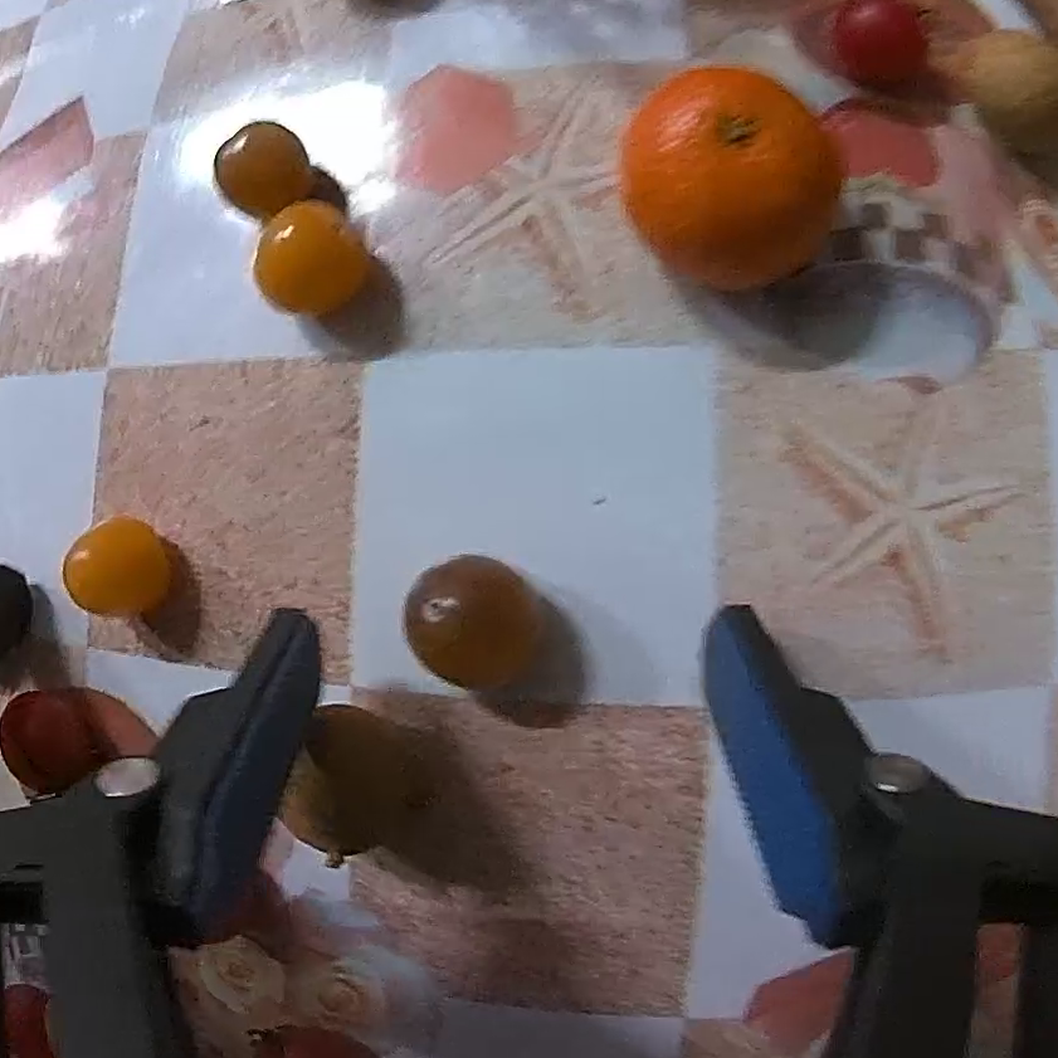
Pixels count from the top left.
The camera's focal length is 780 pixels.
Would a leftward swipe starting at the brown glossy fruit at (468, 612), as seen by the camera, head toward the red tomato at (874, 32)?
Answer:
no
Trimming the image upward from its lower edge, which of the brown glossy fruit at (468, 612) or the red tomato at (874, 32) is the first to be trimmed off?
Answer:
the brown glossy fruit
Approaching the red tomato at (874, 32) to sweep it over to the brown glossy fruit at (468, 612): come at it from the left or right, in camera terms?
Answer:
right
